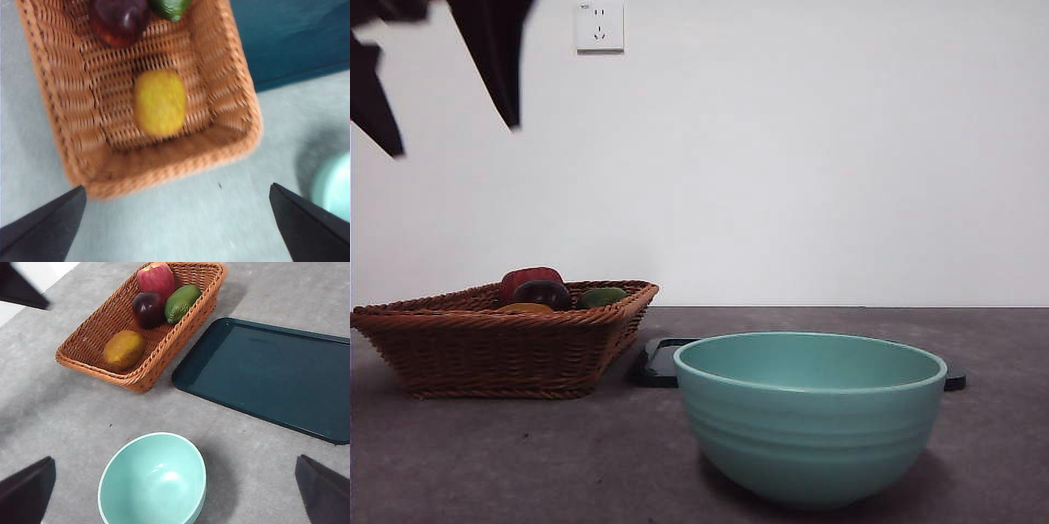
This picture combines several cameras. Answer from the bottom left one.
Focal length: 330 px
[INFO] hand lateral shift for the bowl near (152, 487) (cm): left: 3
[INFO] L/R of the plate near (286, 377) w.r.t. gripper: right
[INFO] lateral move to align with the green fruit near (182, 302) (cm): right: 1
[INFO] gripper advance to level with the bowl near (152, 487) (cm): 21
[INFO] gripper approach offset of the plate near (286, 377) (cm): 31
